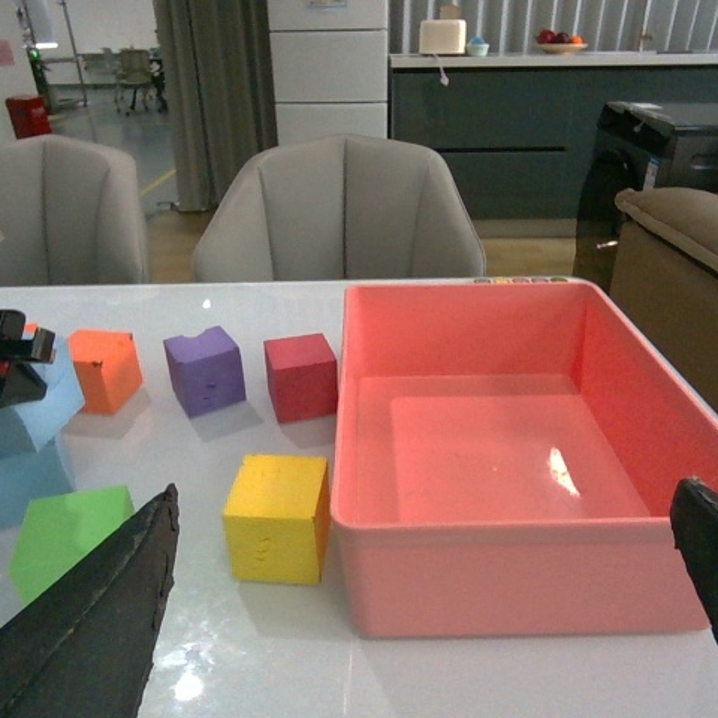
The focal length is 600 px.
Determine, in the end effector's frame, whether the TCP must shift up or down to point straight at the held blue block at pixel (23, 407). down
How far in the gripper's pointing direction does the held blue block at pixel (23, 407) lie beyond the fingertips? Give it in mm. 246mm
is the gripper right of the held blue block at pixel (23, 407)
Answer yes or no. yes
